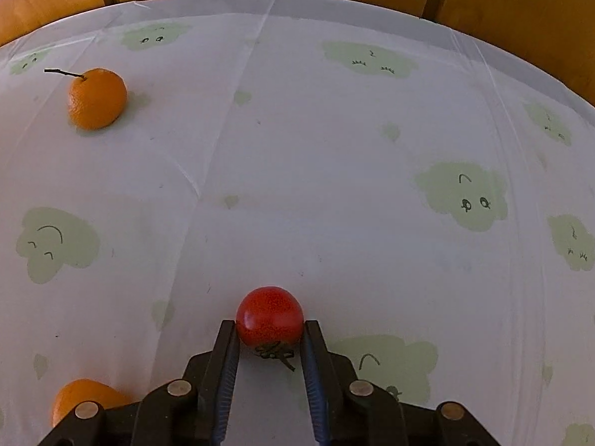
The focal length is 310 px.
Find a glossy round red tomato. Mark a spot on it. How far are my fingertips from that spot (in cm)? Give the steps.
Where the fingertips would meet: pixel (271, 332), depth ≈ 12.9 cm
Glossy round red tomato: pixel (269, 316), depth ≈ 10.9 cm
Ahead = object depth - fingertip depth = 10.9 - 12.9 = -2.0 cm
Right of the fingertips ≈ -0.1 cm
Down from the fingertips ≈ -1.2 cm
Total distance = √(ahead² + right² + down²) = √((-2.0)² + (-0.1)² + (-1.2)²) = 2.3 cm
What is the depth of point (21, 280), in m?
0.13
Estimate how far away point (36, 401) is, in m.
0.11
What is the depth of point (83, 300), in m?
0.13
